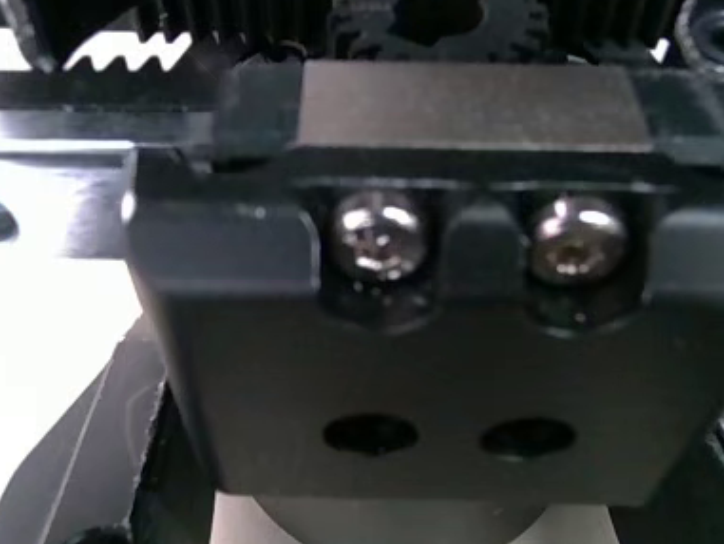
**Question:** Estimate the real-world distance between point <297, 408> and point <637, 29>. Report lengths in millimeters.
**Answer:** around 44 millimeters

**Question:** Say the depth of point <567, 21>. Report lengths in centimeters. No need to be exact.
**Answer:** around 6 centimeters

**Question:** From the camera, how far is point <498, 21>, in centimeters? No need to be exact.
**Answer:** around 5 centimeters

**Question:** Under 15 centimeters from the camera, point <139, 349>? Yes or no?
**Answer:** yes

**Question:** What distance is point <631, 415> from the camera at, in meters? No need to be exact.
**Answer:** around 0.05 meters

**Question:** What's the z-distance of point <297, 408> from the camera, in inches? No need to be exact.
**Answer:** around 2 inches

